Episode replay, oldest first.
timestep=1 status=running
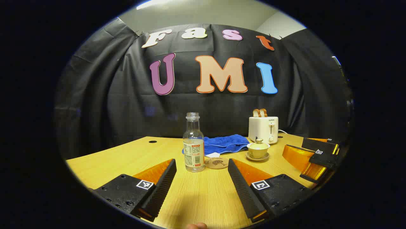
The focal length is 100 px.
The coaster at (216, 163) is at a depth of 31.7cm.
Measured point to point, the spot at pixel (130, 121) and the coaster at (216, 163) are 69.9cm apart.
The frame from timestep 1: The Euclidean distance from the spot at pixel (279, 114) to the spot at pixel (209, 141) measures 56.8cm.
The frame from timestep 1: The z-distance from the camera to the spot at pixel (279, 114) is 60.1cm.
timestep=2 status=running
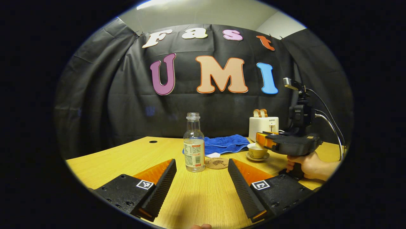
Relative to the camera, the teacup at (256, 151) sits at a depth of 28.1cm.
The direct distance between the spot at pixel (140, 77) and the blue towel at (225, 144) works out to 78.9cm.
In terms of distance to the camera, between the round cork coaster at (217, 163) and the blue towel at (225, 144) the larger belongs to the blue towel.
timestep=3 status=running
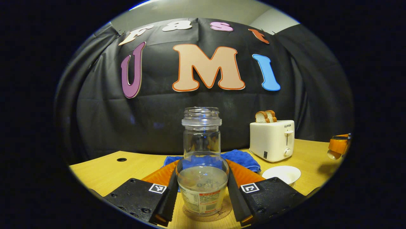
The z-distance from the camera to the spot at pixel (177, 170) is 9.4cm.
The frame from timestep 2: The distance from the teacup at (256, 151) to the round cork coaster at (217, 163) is 14.1cm.
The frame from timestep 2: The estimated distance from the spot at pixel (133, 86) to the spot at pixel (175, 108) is 42.0cm.
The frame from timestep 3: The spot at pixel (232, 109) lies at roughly 45.0cm from the camera.
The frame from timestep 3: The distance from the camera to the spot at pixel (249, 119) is 46.0cm.
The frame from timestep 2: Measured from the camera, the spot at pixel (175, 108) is 64.9cm away.
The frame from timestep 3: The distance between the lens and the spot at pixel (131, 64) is 36.4cm.
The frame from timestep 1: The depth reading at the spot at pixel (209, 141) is 53.0cm.
